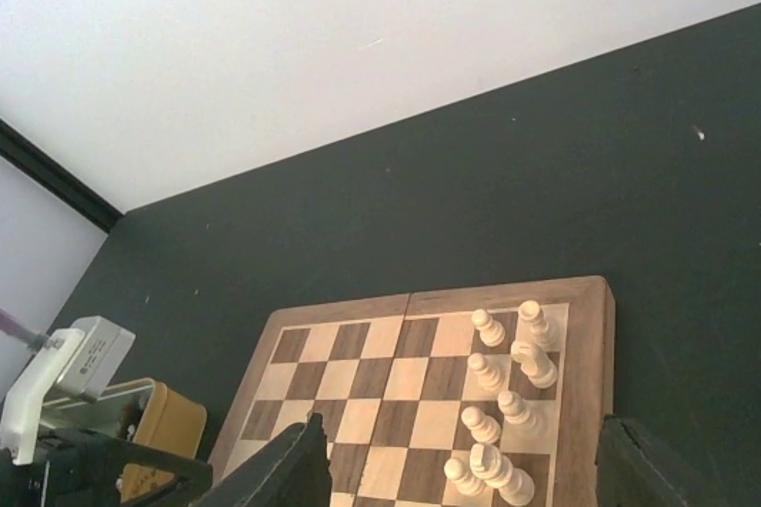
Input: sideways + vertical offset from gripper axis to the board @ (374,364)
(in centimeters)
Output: Move 5.7 centimeters left and 16.7 centimeters down.
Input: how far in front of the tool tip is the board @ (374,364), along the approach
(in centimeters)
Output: It's 24.5 centimeters.
